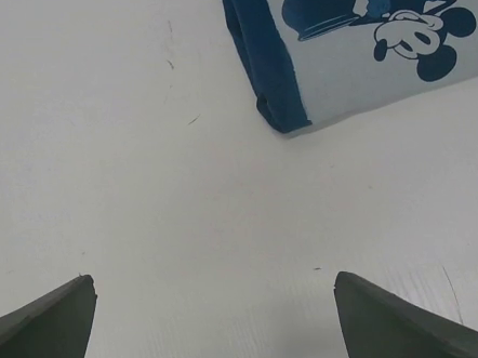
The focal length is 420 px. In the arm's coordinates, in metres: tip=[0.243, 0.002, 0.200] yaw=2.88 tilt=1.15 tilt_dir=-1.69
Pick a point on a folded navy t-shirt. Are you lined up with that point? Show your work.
Folded navy t-shirt: pixel (389, 44)
Spot straight below the gripper: (291, 312)
Offset right in the picture ≈ 0.086 m
Offset up in the picture ≈ 0.193 m
Picture right, in the arm's axes = (cos(yaw), sin(yaw)) = (cos(2.88), sin(2.88)) = (-0.966, 0.259)
Picture up, in the arm's axes = (-sin(yaw), cos(yaw)) = (-0.259, -0.966)
Move = offset right × picture right + offset up × picture up = 0.086 × (-0.966, 0.259) + 0.193 × (-0.259, -0.966) = (-0.133, -0.164) m
New position = tip + move = (0.243, 0.002) + (-0.133, -0.164) = (0.110, -0.162) m
Distance to move = √((-0.133)² + (-0.164)²) = 0.211 m
Lined up (within 0.02 m)? 0.211 ≥ 0.02, so no
